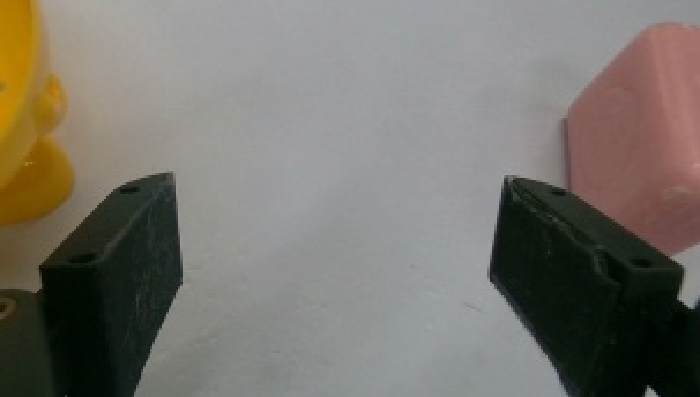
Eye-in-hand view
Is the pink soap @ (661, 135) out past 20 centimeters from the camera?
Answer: no
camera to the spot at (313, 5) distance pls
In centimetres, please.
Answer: 22.6 centimeters
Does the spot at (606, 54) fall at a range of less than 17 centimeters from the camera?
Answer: no
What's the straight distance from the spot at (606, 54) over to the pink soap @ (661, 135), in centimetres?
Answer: 11.3 centimeters
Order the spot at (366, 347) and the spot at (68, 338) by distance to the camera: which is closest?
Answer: the spot at (68, 338)
